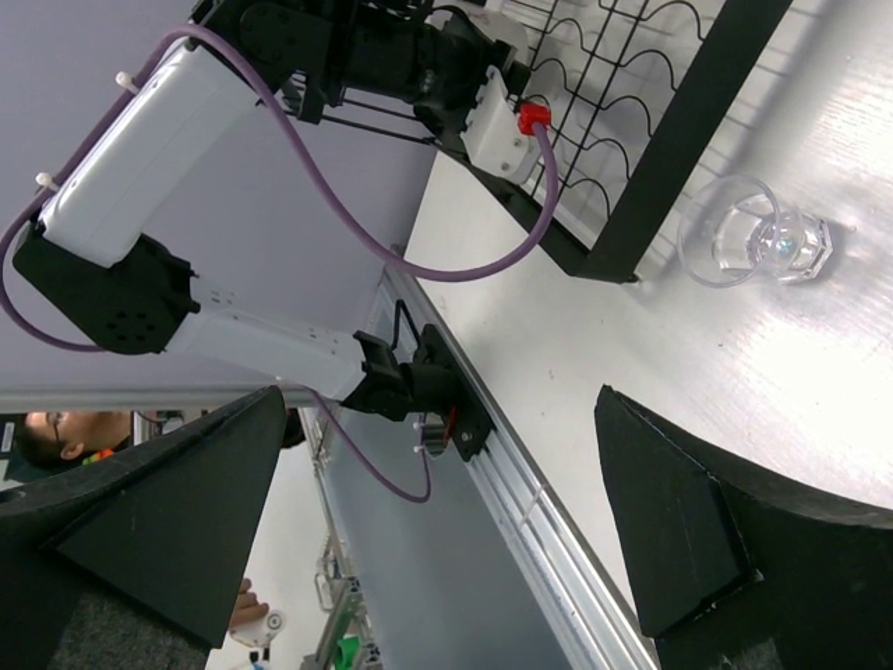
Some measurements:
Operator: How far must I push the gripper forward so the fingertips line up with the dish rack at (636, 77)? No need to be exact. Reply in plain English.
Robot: The dish rack: 38 centimetres.
